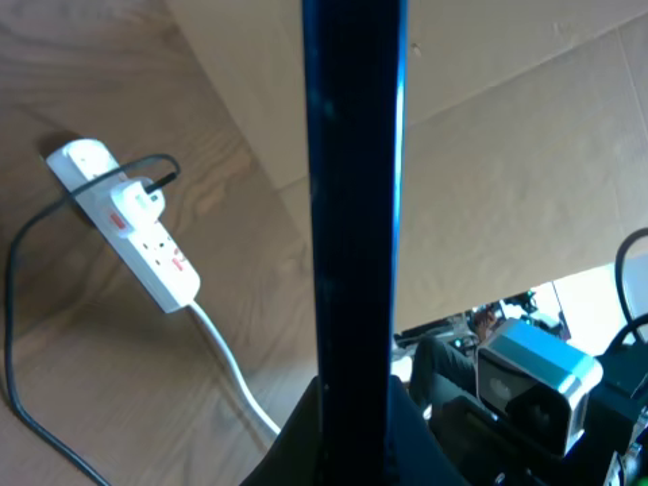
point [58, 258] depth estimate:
43 centimetres
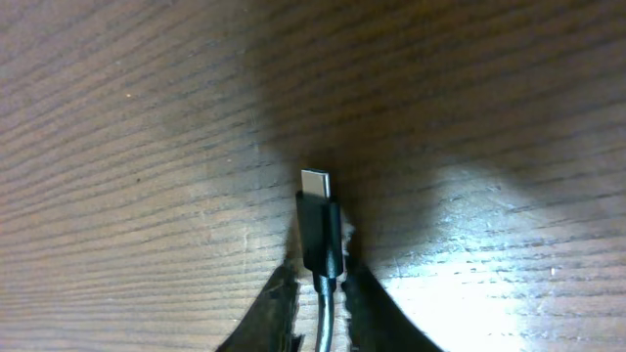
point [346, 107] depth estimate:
7 centimetres
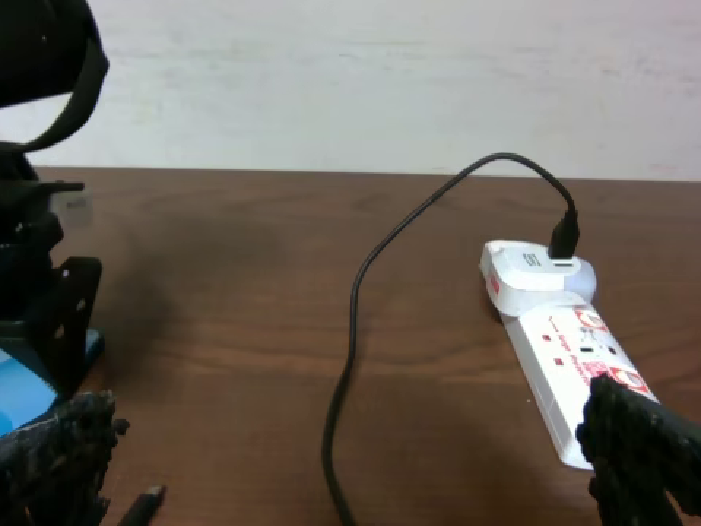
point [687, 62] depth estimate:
52 centimetres
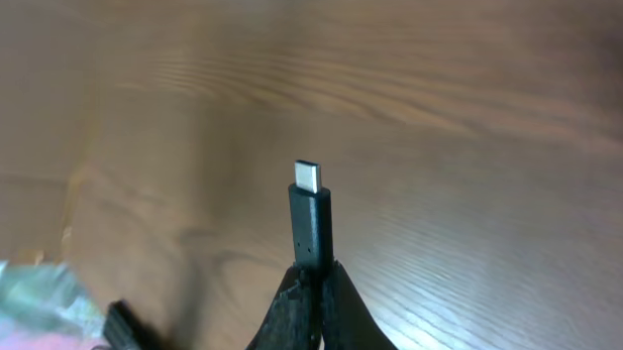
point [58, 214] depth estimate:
79 centimetres
